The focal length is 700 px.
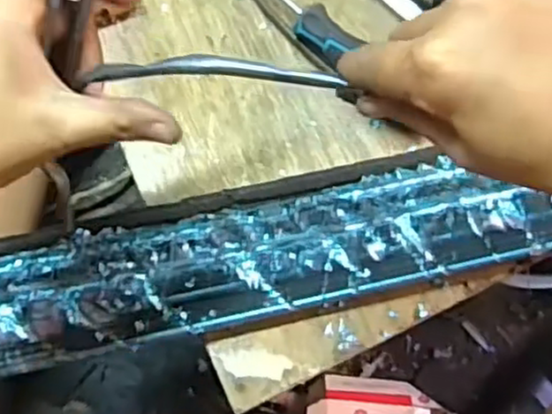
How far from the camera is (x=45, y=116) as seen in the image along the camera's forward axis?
295mm

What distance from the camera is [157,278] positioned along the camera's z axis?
17.83 inches

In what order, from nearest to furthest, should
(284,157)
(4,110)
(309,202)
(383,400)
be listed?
1. (4,110)
2. (309,202)
3. (284,157)
4. (383,400)

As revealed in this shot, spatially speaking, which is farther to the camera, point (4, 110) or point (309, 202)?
point (309, 202)

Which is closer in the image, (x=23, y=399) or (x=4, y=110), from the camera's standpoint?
(x=4, y=110)

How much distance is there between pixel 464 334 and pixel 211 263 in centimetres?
44.5

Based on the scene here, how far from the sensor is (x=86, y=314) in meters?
0.453

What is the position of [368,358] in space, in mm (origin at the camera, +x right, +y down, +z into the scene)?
(104, 167, 787)

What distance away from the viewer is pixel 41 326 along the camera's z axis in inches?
17.85

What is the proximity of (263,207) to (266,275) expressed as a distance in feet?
0.143

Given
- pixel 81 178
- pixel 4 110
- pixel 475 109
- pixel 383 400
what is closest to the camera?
pixel 475 109

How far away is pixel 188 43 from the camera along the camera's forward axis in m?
0.524

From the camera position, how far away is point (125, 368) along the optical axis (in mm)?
781

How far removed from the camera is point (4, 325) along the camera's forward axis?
0.452 m

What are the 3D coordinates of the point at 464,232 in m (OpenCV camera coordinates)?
(0.123, 0.016, 0.453)

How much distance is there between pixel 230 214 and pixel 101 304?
9.8 cm

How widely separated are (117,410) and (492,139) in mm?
636

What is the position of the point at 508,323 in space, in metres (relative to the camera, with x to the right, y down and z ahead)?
(0.261, 0.130, 0.784)

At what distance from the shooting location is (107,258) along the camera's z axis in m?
0.452

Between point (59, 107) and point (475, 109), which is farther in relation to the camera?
point (59, 107)

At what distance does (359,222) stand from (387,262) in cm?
3.2

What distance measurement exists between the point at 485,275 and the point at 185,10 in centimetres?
29.5

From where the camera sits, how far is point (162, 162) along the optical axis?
0.501 metres
